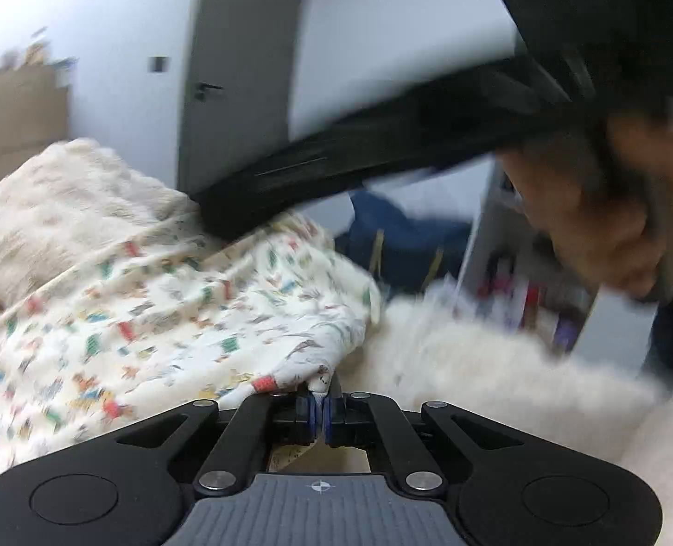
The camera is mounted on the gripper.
What is the distance between the camera and the point at (220, 73), in m? A rough figure will do.
About 1.7 meters.
Please tell me the depth of the point at (231, 104) as seen from the camera. (Unit: m) A rough figure will do.
About 1.8 meters.
Which is the more distant of the printed garment at pixel (184, 302) and the point at (269, 53)?
The point at (269, 53).
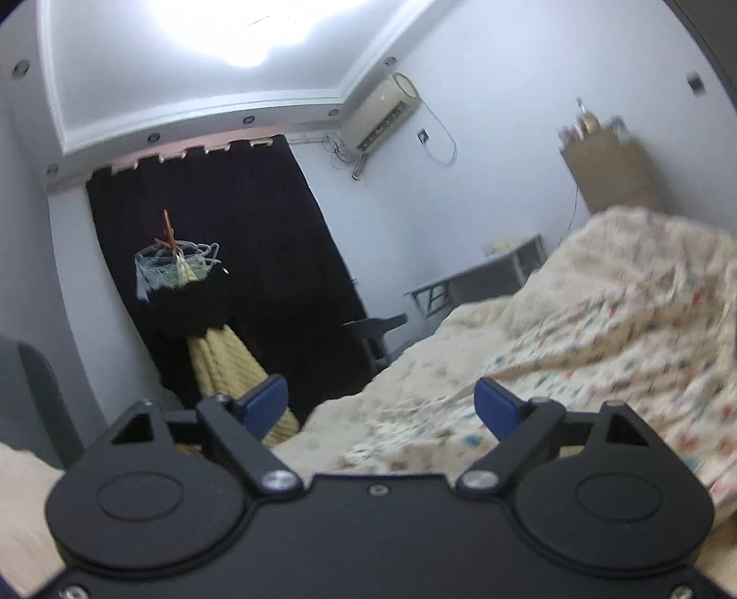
What is the distance between the camera and the point at (588, 395), in m? A rough figure will do.
About 0.3 meters.
Please tell me the depth of the chair at pixel (378, 331) as seen from the camera. (Unit: m) A rough figure will do.
About 1.8 meters.
Which is the more distant of the yellow knit throw at pixel (231, 367) and the garment at pixel (576, 350)?
The yellow knit throw.
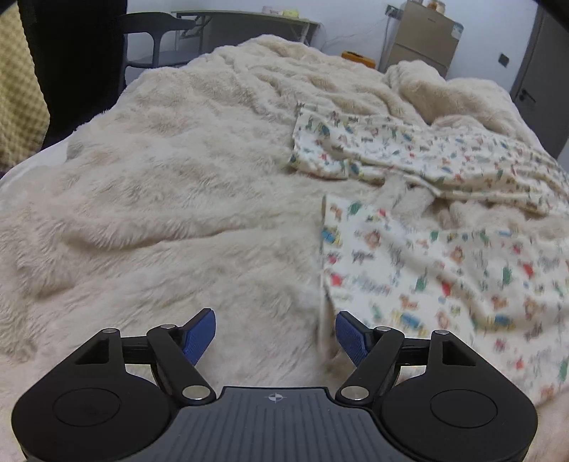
What is the distance between the camera and the point at (73, 207), in m? A rough figure will do.
About 0.2 meters.
Please tell me the depth of the printed garment at pixel (445, 270) as seen from the camera. (Unit: m) A rough figure will do.
About 0.2 meters.
Which is the more distant of the point at (360, 135) and the point at (473, 192)?
The point at (360, 135).
